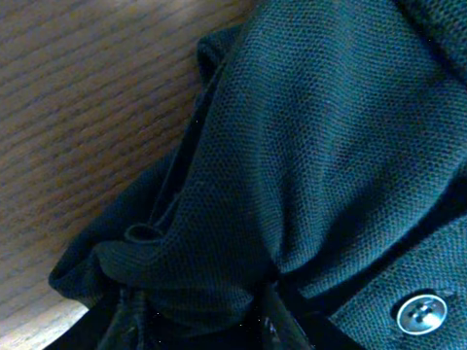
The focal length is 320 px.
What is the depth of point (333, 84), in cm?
8.0
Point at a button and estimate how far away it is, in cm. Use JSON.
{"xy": [420, 313], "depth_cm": 9.3}
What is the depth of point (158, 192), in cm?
9.1
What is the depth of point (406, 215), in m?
0.08
